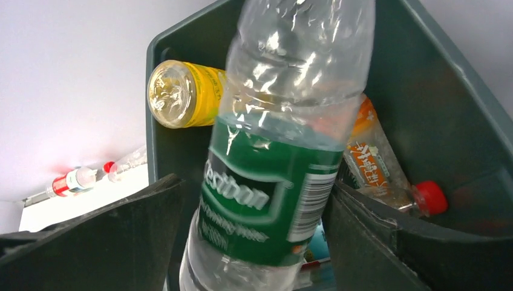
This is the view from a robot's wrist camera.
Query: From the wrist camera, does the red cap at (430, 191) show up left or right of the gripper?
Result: The answer is right.
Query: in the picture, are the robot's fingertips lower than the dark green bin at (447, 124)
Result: Yes.
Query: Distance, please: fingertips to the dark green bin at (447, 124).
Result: Distance is 0.177 m.
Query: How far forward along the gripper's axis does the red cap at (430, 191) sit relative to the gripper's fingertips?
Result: Still 0.045 m.
